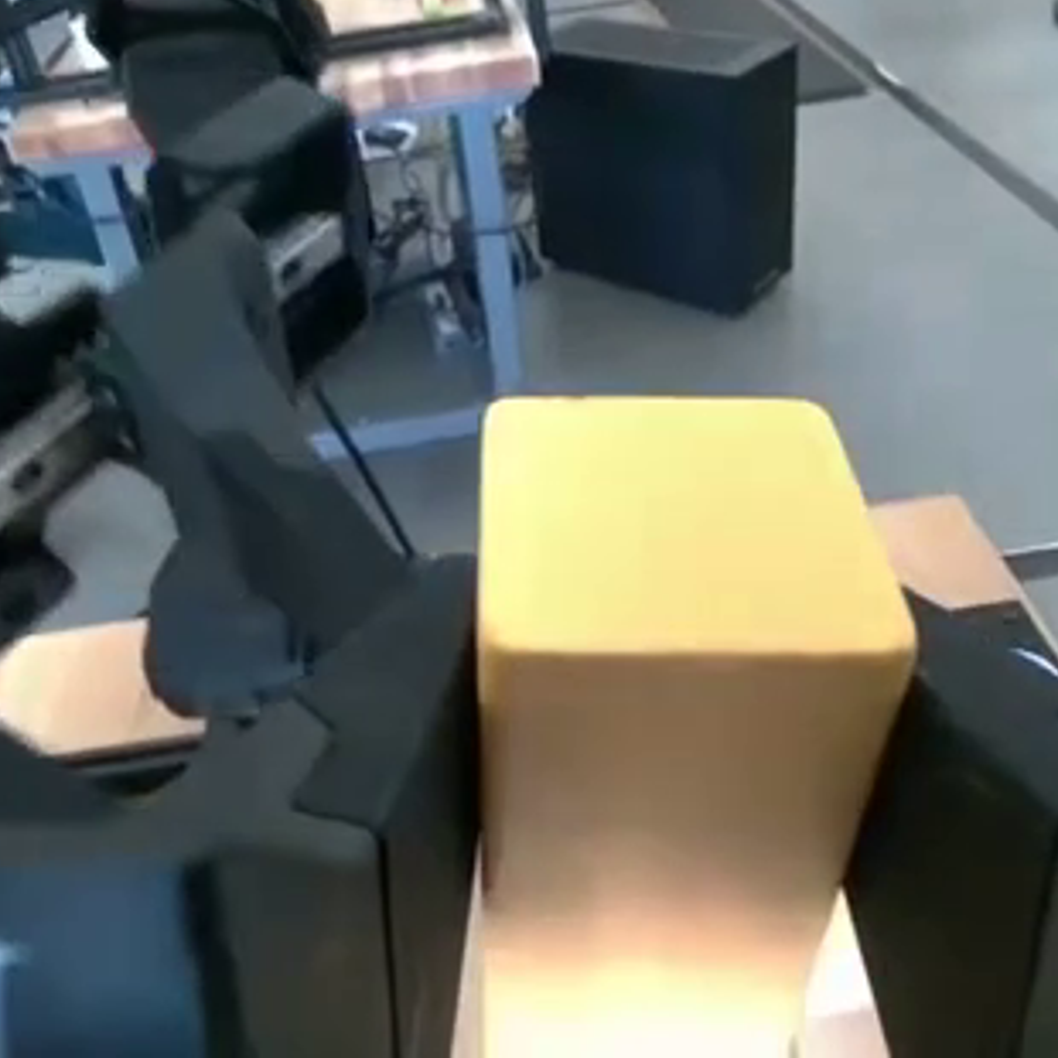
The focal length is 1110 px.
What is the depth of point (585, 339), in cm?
257.1
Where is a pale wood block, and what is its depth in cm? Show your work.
Location: (694, 626)
Edges: (482, 728), (889, 728)
Apparent span = 889 - 482 = 407 px
Real span ≈ 2.9 cm
Distance = focal length × real span / apparent span = 1110 × 2.9 / 407 = 7.9 cm
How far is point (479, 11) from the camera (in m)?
1.807
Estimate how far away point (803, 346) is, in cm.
244.0
